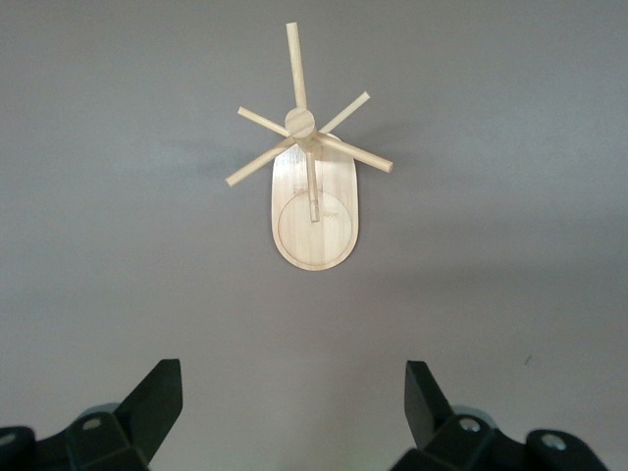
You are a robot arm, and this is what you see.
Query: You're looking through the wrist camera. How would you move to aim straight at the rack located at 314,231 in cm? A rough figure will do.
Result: right: 1 and up: 4
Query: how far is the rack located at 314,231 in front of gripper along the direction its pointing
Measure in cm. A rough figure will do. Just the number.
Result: 45
